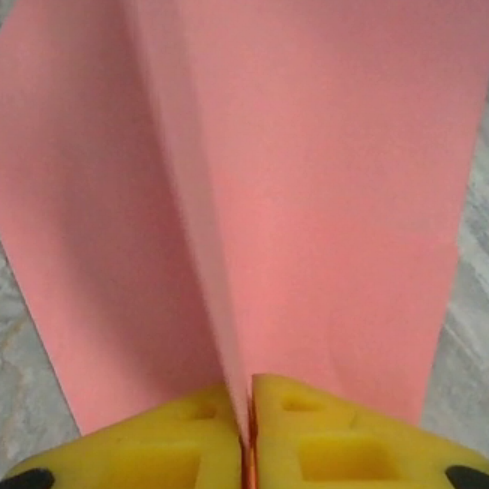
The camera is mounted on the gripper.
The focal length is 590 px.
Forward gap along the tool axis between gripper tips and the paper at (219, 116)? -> 3.8 centimetres
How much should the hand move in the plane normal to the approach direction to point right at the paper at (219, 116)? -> left: 0.5 centimetres, up: 3.6 centimetres
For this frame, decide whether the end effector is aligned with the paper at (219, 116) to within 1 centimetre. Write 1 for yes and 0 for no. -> 0
